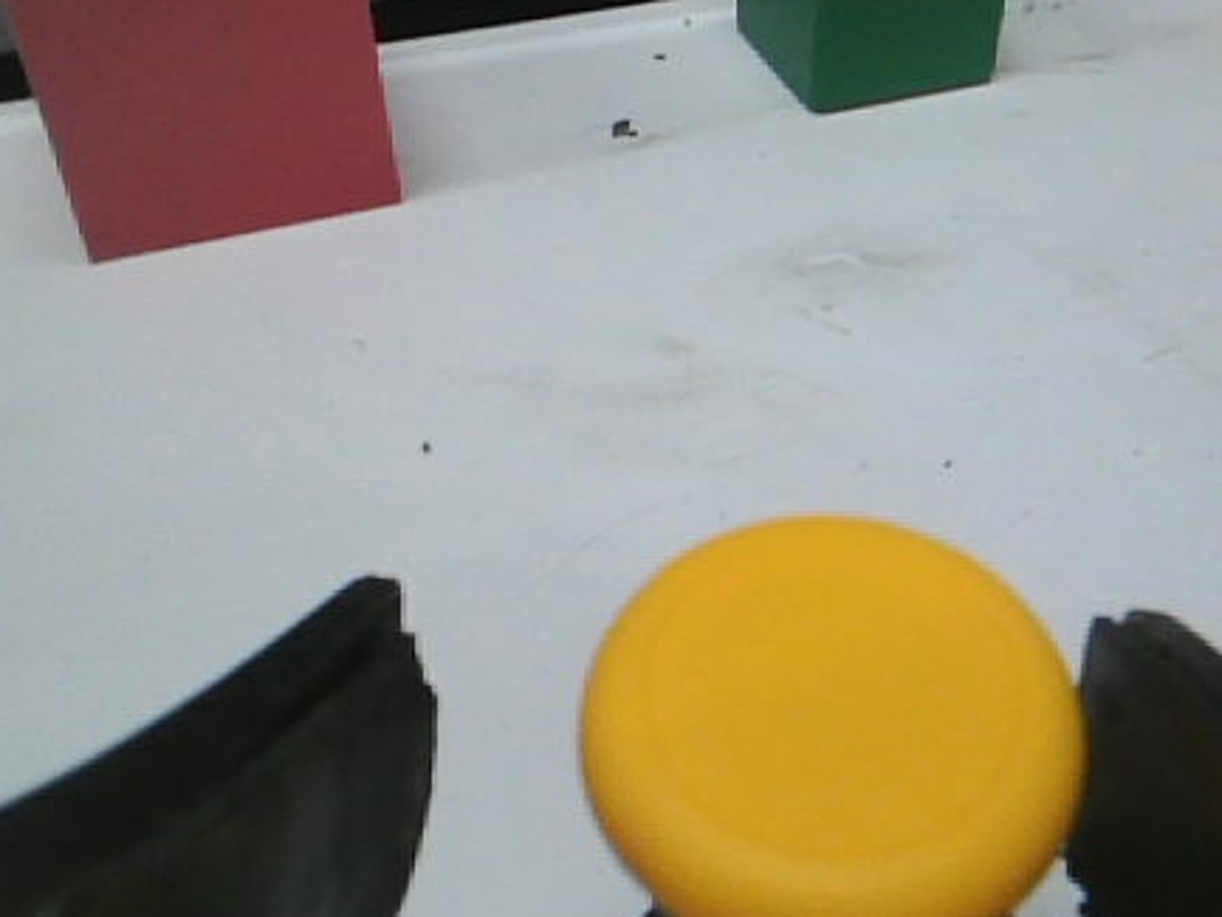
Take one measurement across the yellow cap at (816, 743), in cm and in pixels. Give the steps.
Actual size ~ 3.6 cm
Endpoints: (585, 743), (1082, 743)
Apparent size = 1082 - 585 = 497 px
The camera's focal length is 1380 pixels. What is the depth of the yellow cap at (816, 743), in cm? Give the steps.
Distance = focal length * actual size / apparent size = 1380 * 3.6 / 497 = 10.0 cm
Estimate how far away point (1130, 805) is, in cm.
10.3
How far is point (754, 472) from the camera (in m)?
0.23
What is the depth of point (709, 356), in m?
0.25
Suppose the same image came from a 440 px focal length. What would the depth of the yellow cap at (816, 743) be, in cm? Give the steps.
Distance = focal length * actual size / apparent size = 440 * 3.6 / 497 = 3.2 cm
